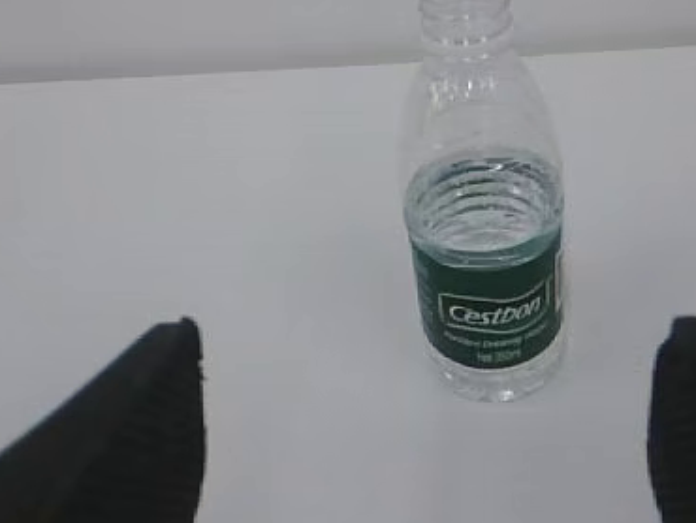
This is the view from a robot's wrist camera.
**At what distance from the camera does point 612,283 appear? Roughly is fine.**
From the lens, point 612,283 is about 17 in away.

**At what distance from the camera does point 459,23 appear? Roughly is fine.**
From the lens, point 459,23 is about 11 in away.

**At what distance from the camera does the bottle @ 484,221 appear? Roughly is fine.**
From the lens, the bottle @ 484,221 is about 13 in away.

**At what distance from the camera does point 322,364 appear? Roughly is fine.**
From the lens, point 322,364 is about 16 in away.

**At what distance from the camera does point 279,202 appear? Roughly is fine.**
From the lens, point 279,202 is about 20 in away.

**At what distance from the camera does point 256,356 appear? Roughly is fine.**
From the lens, point 256,356 is about 17 in away.

